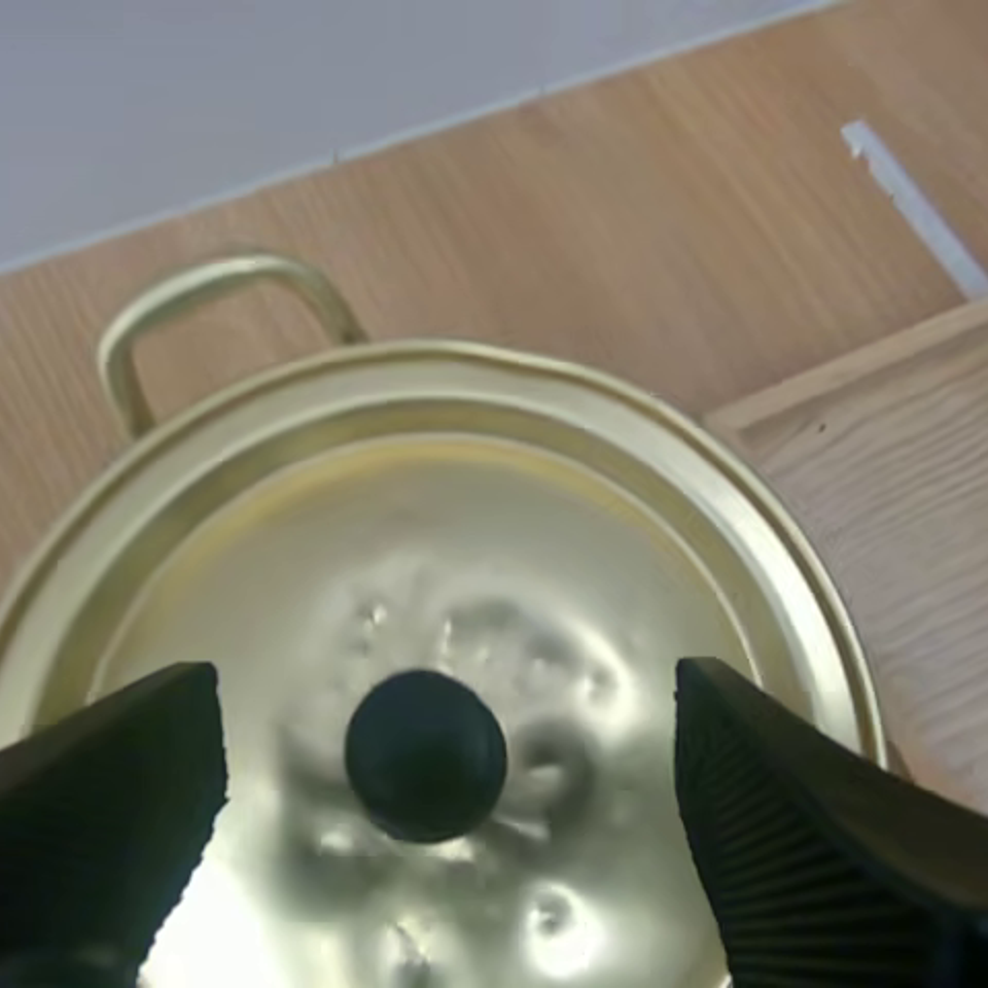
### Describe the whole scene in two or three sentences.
A shiny gold-coloured metal pot with a lid sits on a light wood-grain surface, seen from above. Two dark gripper fingers reach in from the lower left and lower right, on either side of the round knob on the lid. A plain grey area fills the top of the picture, and a lighter wooden piece is at the right.

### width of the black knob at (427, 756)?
Roughly 0.025 meters.

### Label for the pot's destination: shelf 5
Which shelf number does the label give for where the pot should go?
Shelf 5

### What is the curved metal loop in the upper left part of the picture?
A pot handle

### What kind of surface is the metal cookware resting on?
The metal cookware is on a light wood-grain surface.

